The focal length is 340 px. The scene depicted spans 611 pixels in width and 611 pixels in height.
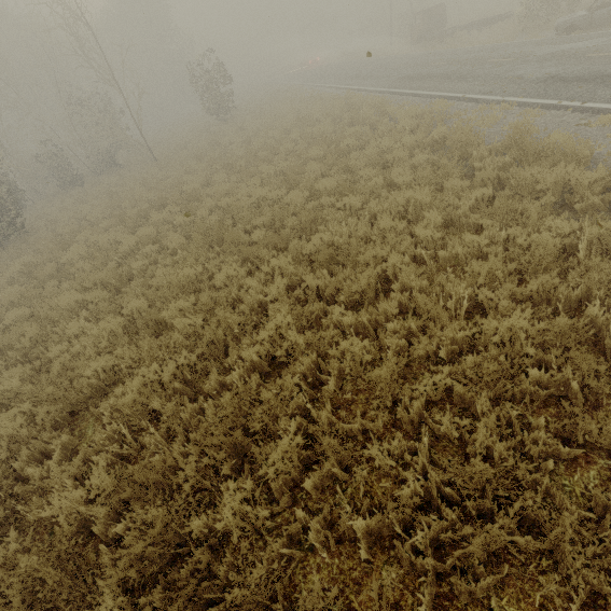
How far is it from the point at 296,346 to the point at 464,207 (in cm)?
422

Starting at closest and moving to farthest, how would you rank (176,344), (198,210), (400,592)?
(400,592)
(176,344)
(198,210)

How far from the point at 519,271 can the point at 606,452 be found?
2.83 meters

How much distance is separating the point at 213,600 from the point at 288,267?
4.65 m

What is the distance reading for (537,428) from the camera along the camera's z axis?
131 inches

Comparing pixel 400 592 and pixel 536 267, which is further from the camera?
pixel 536 267

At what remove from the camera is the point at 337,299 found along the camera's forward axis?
19.4 ft

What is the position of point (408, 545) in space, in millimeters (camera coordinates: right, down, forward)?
(872, 2006, 2965)

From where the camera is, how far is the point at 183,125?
1340 inches

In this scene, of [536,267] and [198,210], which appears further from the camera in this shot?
[198,210]

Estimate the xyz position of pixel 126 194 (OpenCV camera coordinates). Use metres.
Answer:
(-8.48, -5.32, 16.37)

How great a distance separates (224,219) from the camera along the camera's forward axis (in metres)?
10.2

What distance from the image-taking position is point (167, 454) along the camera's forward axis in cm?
432

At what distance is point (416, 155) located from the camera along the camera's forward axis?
917cm

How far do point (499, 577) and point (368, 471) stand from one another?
1350mm

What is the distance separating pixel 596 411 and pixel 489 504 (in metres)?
1.61

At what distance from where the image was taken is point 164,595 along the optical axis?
3333 mm

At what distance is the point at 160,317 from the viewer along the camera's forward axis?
6526 mm

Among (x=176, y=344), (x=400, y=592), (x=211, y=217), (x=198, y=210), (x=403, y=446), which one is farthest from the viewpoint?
(x=198, y=210)

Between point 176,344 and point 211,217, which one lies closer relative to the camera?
point 176,344

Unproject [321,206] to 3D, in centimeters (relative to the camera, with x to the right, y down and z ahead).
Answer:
(44, -267, 910)

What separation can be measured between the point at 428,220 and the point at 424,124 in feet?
19.8
